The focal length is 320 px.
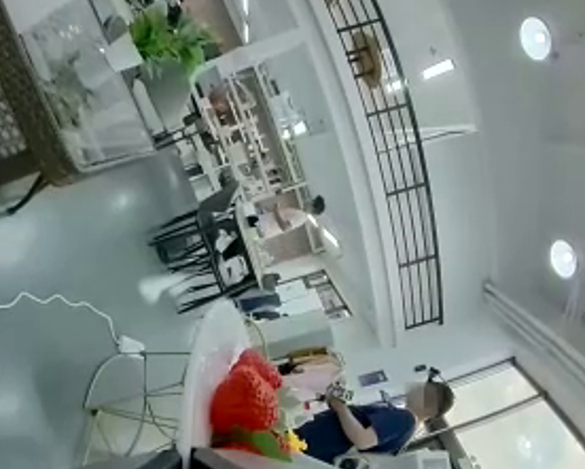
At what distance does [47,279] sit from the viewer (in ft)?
3.401

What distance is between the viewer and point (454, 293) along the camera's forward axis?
20.350 ft

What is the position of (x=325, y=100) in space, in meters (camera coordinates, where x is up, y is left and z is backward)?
(2.072, -0.570, -5.150)

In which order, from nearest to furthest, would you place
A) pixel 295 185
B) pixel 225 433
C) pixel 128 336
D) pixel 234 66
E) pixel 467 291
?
pixel 225 433 < pixel 128 336 < pixel 234 66 < pixel 295 185 < pixel 467 291

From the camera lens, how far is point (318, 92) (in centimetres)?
521.2

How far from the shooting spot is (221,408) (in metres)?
0.117

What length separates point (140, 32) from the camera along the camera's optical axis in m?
0.805

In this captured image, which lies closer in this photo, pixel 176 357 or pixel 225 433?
pixel 225 433

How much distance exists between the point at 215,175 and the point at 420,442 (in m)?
5.047

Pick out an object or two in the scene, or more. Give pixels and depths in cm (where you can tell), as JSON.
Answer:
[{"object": "strawberries", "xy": [244, 393], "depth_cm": 12.3}, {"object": "plate", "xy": [208, 355]}]

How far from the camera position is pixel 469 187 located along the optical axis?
5.871 metres

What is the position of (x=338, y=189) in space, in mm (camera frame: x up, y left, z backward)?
(739, -762, -5618)

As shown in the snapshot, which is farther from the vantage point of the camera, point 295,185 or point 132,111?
point 295,185

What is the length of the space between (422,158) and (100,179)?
201.51 inches

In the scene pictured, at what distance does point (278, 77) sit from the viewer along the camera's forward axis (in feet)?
16.774

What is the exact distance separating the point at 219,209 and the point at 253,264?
1.722 feet

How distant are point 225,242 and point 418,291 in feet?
13.724

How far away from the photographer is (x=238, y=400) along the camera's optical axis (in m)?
0.121
